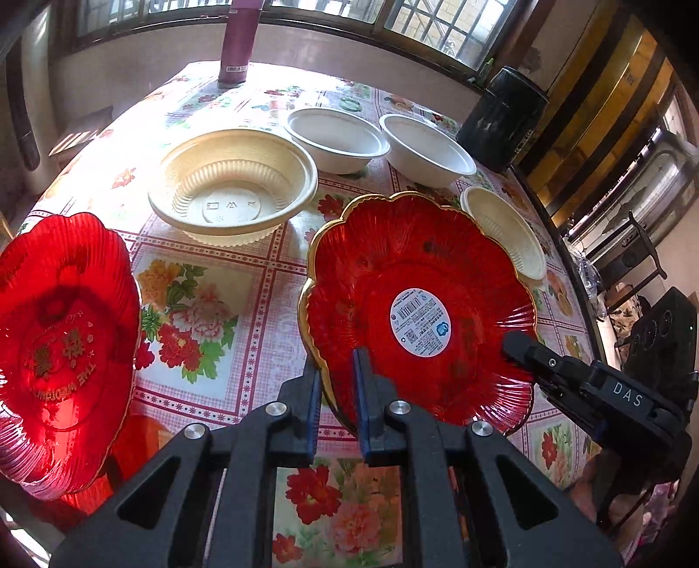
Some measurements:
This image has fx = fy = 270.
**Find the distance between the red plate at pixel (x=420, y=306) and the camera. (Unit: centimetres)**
Maybe 16.3 cm.

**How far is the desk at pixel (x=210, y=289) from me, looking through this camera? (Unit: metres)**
Somewhere near 0.183 m.

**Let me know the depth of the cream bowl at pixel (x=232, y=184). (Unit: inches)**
Roughly 9.6 in from the viewpoint.

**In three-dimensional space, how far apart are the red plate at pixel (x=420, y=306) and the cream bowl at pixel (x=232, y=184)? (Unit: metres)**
I'd say 0.210 m.

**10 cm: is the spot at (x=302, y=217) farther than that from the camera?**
yes

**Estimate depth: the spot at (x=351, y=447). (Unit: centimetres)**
It's 15.0 cm away.

